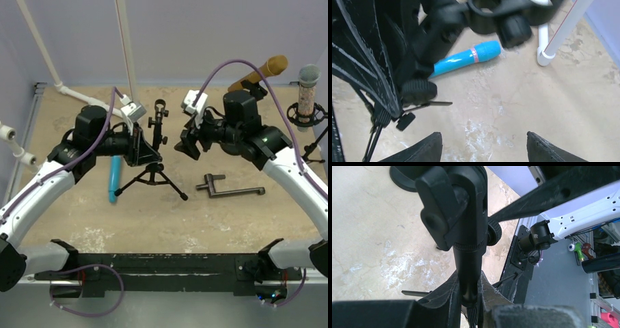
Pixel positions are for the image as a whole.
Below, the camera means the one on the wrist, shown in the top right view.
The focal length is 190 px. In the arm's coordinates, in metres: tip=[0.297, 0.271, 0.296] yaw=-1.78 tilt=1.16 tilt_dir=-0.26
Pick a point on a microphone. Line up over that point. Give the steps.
Microphone: pixel (466, 58)
Where the gripper would land: (471, 159)
Offset right in the image ≈ -0.018 m
Offset up in the image ≈ 0.226 m
Image right, in the arm's axes = (cos(yaw), sin(yaw)) = (cos(-1.78), sin(-1.78)) = (-0.208, -0.978)
Image up, in the arm's axes = (-sin(yaw), cos(yaw)) = (0.978, -0.208)
Move = offset right × image right + offset up × image up = -0.018 × (-0.208, -0.978) + 0.226 × (0.978, -0.208) = (0.225, -0.029) m
New position = tip + move = (0.297, 0.271) + (0.225, -0.029) = (0.522, 0.242) m
Length of the move = √(0.225² + (-0.029)²) = 0.227 m
Already lined up (within 0.02 m)? 0.227 ≥ 0.02, so no
